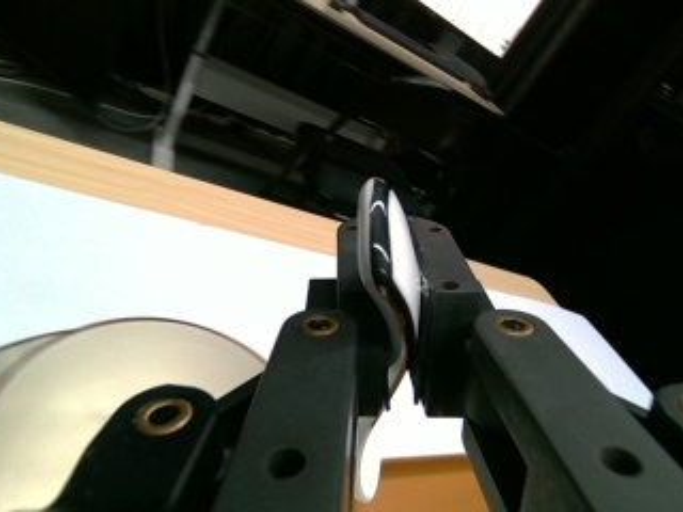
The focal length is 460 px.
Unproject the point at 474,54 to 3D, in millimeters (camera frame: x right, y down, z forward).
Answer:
(507, -767, 1730)

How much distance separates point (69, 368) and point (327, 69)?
1.67 meters

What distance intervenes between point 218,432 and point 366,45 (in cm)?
125.1

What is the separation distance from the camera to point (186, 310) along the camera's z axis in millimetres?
298

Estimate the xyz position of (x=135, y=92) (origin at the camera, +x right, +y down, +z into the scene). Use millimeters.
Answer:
(-840, -668, 1904)

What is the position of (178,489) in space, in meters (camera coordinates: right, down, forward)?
(-0.017, 0.025, 0.049)

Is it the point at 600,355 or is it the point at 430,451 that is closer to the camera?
the point at 430,451

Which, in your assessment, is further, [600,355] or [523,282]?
[523,282]

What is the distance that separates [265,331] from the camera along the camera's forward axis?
0.32 meters

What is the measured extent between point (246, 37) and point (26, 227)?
4.638ft

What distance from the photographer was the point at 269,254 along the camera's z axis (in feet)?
1.30

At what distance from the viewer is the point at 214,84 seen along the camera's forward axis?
1.63m

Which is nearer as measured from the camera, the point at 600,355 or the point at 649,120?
the point at 600,355

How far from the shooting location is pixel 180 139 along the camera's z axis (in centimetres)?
180.1

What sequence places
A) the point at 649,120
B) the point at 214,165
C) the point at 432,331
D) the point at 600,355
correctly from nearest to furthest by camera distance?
the point at 432,331, the point at 600,355, the point at 649,120, the point at 214,165

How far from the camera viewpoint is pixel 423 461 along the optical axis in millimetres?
295

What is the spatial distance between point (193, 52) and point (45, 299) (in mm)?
1436

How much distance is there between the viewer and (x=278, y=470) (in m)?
0.05

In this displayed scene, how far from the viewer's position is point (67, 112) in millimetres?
1655

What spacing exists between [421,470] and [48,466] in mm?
215

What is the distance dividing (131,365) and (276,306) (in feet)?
0.52

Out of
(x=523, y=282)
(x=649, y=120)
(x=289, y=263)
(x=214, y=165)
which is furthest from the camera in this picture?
(x=214, y=165)

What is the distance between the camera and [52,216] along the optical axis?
12.01 inches
